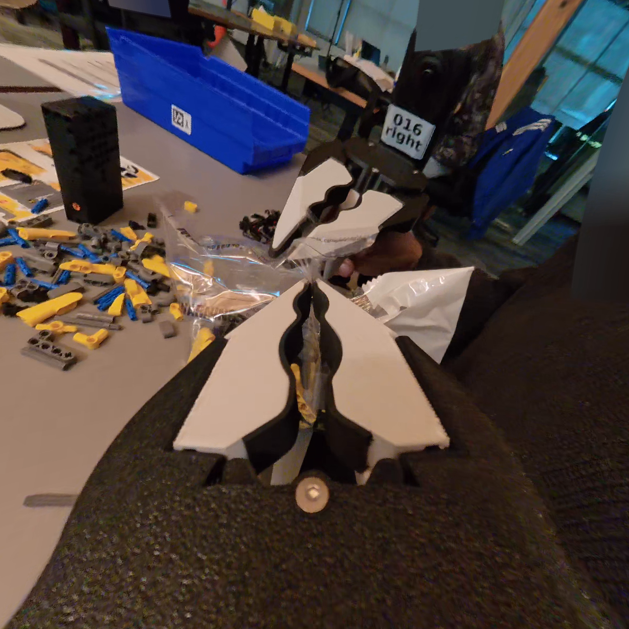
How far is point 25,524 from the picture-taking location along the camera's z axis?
14.8 centimetres

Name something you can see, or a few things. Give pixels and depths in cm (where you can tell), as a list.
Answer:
- upright black block (85, 160): 25.6 cm
- grey table (45, 432): 17.5 cm
- clear plastic bag (227, 283)
- white bag (426, 311): 14.9 cm
- blue bin (208, 104): 44.5 cm

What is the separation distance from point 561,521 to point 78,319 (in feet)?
1.102

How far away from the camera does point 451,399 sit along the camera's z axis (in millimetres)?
75

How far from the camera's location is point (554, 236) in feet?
13.106

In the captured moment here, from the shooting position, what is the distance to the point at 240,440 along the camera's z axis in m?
0.065

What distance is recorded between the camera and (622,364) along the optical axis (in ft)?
0.590

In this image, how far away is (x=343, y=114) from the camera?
470.6cm

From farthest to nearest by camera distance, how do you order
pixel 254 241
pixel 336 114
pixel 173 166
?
1. pixel 336 114
2. pixel 173 166
3. pixel 254 241

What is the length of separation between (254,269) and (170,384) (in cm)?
8.4

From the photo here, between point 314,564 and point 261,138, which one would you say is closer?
point 314,564

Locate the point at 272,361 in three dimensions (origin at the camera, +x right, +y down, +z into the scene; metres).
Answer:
(-0.013, 0.014, 0.086)

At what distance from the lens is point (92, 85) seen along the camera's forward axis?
0.523 meters

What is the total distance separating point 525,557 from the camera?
4.8 centimetres

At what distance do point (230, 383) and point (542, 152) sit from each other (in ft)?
7.904

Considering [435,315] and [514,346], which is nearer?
[435,315]

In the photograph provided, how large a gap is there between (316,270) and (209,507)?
0.123 metres

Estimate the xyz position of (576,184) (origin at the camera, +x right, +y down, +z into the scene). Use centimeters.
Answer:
(272.8, -137.2, 299.3)
